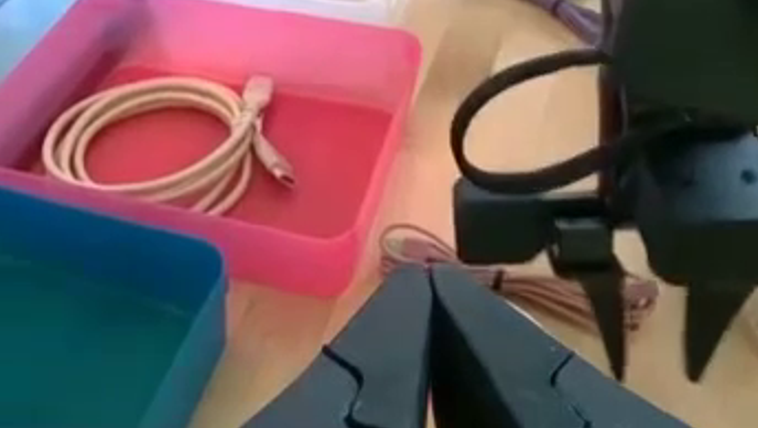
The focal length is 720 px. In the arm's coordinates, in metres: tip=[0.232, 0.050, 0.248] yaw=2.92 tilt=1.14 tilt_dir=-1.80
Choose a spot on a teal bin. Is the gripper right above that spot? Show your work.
Teal bin: at (23, 314)
Going straight down, the gripper lands: below the image
Error right in the image: about -0.201 m
Error up in the image: about 0.168 m
Image right, in the arm's axes = (cos(yaw), sin(yaw)) = (cos(2.92), sin(2.92)) = (-0.976, 0.220)
Image up, in the arm's axes = (-sin(yaw), cos(yaw)) = (-0.220, -0.976)
Move = error right * image right + error up * image up = -0.201 * (-0.976, 0.220) + 0.168 * (-0.220, -0.976) = (0.159, -0.208) m
Target = tip + move = (0.232, 0.050) + (0.159, -0.208) = (0.391, -0.158) m
Length of the move = sqrt(0.159^2 + (-0.208)^2) = 0.262 m
Lined up (within 0.02 m)? 0.262 >= 0.02, so no
